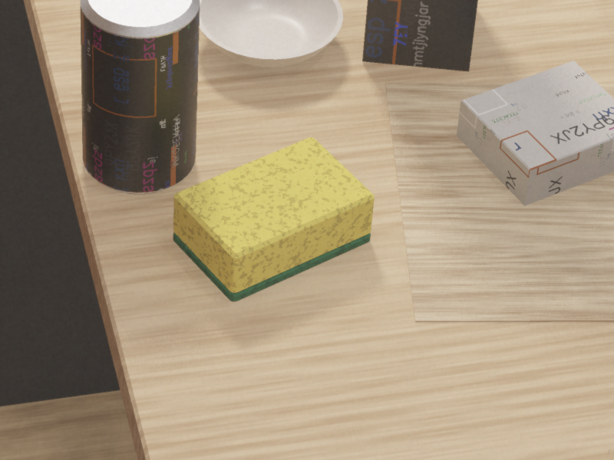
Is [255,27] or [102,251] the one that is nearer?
[102,251]

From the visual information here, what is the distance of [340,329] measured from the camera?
4.240 feet

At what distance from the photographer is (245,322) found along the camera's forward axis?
129.3 centimetres

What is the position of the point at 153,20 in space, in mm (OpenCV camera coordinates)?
(-83, -114, 1288)

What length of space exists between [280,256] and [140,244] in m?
0.086

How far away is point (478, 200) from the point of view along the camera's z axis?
1375 mm

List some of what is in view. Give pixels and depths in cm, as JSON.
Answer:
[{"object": "can", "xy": [139, 92], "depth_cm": 130.9}, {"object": "bowl", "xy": [270, 28], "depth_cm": 148.0}]

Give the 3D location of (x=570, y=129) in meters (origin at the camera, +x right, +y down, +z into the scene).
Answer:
(0.154, -0.059, 1.382)

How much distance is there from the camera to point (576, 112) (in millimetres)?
1394

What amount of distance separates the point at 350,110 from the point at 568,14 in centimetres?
17.6

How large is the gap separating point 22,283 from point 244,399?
86.5 centimetres

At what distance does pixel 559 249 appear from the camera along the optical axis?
1348 mm

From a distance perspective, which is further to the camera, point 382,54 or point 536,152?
point 382,54

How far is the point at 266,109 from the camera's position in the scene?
56.22 inches

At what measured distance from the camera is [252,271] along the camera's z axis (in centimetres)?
129.5

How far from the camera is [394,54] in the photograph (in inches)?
57.48

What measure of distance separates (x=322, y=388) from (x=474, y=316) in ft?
0.336
